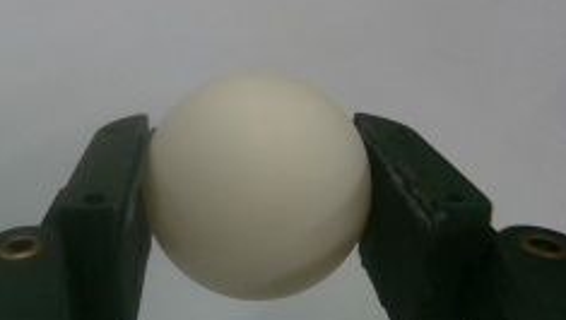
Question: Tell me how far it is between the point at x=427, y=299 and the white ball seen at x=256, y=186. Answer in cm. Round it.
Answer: Somewhere around 3 centimetres.

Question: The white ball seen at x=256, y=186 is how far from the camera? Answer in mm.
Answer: Looks like 69 millimetres.

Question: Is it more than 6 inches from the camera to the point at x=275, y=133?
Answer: No.

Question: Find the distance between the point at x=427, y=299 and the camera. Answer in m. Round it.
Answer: The depth is 0.08 metres.

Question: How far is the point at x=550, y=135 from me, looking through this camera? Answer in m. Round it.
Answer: The depth is 0.34 metres.

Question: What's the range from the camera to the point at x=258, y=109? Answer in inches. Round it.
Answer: Estimated at 3 inches.

